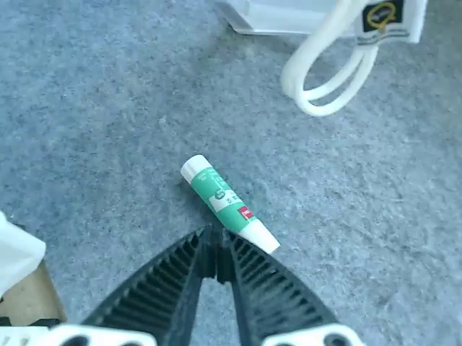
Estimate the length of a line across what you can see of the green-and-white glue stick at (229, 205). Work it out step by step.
True size: about 1.9 cm
Edges: (217, 217), (239, 198)
Size in the image = sqrt((239 - 217)^2 + (217 - 198)^2) = 29 px
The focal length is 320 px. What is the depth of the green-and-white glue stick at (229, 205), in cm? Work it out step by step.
Depth = focal length * true size / size in the image = 320 * 1.9 / 29 = 21.0 cm
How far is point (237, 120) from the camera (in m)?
0.259
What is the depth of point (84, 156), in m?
0.233
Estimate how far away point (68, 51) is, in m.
0.277
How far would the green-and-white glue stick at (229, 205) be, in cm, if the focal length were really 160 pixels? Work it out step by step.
Depth = focal length * true size / size in the image = 160 * 1.9 / 29 = 10.5 cm
